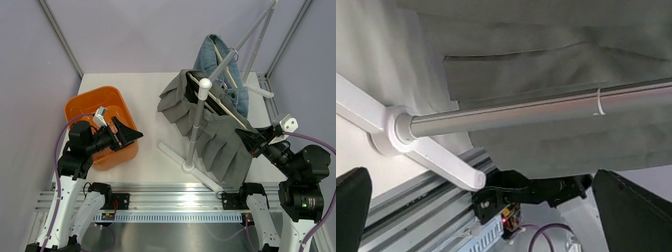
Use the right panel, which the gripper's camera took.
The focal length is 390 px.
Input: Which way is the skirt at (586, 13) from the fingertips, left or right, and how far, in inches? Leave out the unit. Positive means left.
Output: -3.4
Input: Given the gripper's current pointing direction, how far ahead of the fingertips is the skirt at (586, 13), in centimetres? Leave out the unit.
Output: 21.1
